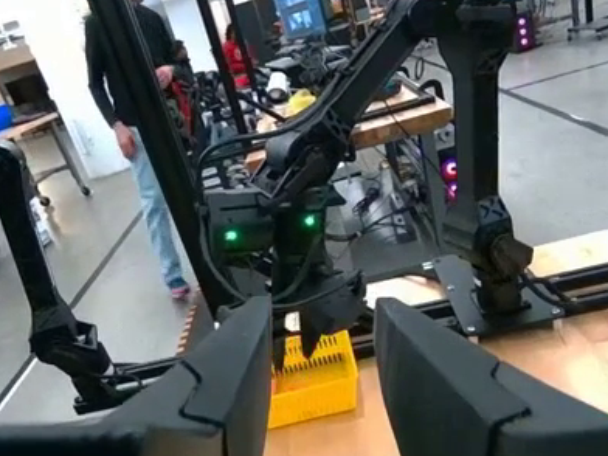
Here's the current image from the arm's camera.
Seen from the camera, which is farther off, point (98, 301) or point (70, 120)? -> point (70, 120)
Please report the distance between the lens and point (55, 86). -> 5.1 metres
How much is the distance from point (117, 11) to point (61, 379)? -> 2.3 metres
